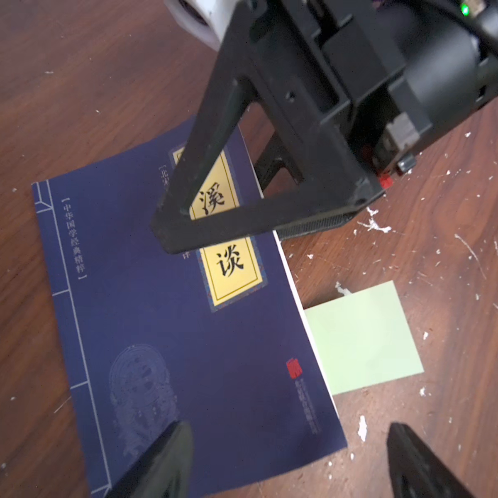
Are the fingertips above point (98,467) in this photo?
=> Yes.
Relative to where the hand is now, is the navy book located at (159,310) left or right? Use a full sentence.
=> Measured against the claw, the navy book located at (159,310) lies left.
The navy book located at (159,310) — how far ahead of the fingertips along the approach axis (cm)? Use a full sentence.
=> Depth-wise, along the approach, the navy book located at (159,310) lies in front of the fingers by 6.6 centimeters.
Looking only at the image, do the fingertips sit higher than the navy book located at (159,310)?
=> No.
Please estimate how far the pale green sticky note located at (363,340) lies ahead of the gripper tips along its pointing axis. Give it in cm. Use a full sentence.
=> Looking down the gripper's axis, the fingertips are behind the pale green sticky note located at (363,340) by 8.1 centimeters.
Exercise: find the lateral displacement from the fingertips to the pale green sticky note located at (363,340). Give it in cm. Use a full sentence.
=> The arm's lateral step to align the jaws with the pale green sticky note located at (363,340) is 4.9 centimeters to the right.
